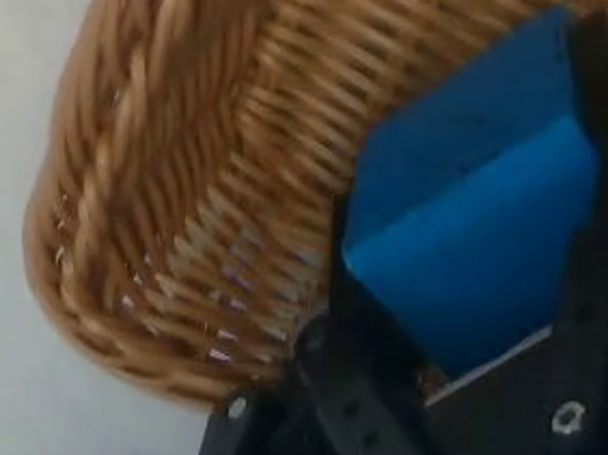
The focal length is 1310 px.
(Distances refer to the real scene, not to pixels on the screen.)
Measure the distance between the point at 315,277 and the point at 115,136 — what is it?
7.8cm

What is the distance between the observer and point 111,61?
0.791 feet

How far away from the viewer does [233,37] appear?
0.920 ft

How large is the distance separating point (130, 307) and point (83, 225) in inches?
1.24

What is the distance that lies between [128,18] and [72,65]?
0.047 ft

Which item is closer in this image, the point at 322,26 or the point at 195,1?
the point at 195,1

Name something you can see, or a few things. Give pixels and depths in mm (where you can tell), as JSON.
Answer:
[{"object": "blue cube", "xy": [473, 214]}, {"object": "woven basket", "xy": [184, 57], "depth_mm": 259}]

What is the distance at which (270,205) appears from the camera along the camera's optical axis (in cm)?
31.3

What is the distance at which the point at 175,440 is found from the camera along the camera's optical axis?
37.4cm

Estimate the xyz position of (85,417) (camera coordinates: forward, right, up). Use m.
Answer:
(0.370, -0.062, -0.054)

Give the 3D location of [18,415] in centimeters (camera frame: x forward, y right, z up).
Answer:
(37.1, -8.1, -5.3)

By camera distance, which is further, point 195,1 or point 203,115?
point 203,115

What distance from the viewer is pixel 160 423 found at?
371mm

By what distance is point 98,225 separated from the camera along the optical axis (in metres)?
0.26

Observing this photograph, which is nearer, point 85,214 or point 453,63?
point 85,214

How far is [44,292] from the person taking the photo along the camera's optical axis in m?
0.27

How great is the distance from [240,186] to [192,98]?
39mm

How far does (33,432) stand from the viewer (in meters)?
0.37
